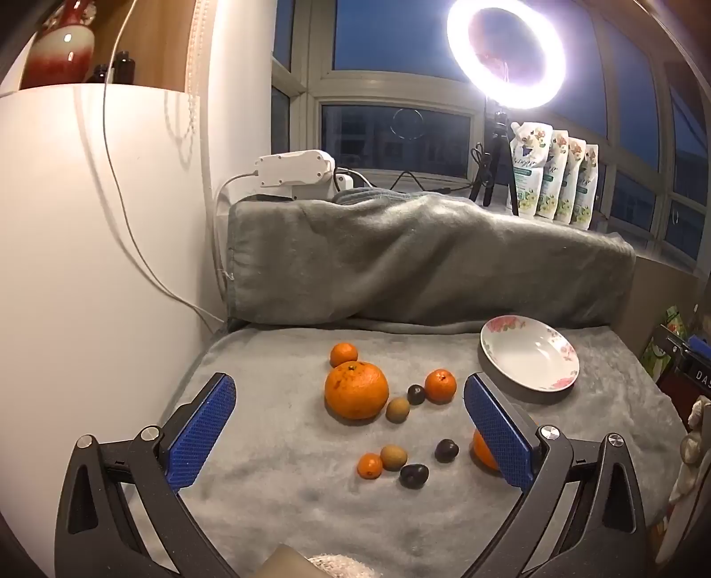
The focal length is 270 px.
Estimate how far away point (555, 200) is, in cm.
47.7
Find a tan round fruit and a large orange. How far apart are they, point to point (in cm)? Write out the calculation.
Tan round fruit: at (398, 408), depth ≈ 28.1 cm
Large orange: at (356, 390), depth ≈ 27.4 cm
Offset in the image plane ≈ 5.4 cm
Depth offset = 28.1 - 27.4 = 0.7 cm
Straight-line distance = √(offset in the image plane² + depth offset²) = √(5.4² + 0.7²) = 5.4 cm
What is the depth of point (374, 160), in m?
1.021
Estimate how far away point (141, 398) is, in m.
0.229
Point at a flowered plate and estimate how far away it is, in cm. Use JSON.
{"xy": [527, 350], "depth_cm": 37.7}
